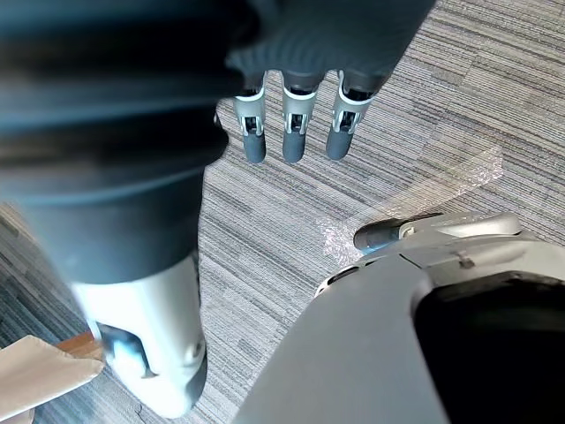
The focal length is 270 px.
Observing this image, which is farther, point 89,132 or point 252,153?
point 252,153

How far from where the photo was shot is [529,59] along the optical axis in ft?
1.470

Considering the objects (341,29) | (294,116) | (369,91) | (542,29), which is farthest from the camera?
(542,29)

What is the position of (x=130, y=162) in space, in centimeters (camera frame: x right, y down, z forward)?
(-2.9, -1.2, 5.2)

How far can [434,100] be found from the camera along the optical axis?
1.641 ft

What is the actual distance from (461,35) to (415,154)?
0.220 metres

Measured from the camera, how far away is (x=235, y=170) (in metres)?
0.669

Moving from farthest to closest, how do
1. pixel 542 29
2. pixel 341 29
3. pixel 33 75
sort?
pixel 542 29 > pixel 341 29 > pixel 33 75

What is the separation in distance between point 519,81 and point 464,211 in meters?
0.240

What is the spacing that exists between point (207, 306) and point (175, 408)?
0.624 m

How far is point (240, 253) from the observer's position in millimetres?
670

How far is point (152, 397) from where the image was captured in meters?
0.104

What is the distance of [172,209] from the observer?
0.064m

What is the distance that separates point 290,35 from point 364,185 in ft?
1.782

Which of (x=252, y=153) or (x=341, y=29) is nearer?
(x=341, y=29)

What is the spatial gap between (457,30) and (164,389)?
67.3cm

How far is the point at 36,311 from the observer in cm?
88.4

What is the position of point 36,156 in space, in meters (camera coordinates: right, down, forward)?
(-0.043, -0.012, 0.047)

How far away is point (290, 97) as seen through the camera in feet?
0.435

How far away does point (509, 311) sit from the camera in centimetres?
13.7

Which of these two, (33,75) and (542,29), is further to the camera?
(542,29)

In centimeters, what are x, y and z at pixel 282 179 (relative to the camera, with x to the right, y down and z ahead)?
(1.6, -10.1, 63.2)

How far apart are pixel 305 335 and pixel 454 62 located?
59.4 cm
